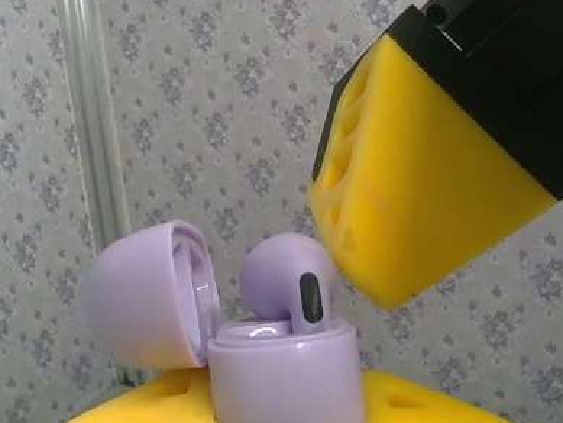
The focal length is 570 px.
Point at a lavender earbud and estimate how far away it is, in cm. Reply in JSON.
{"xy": [288, 273], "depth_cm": 7.6}
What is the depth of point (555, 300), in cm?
64.2
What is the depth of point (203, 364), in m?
0.079
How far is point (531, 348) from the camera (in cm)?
66.1
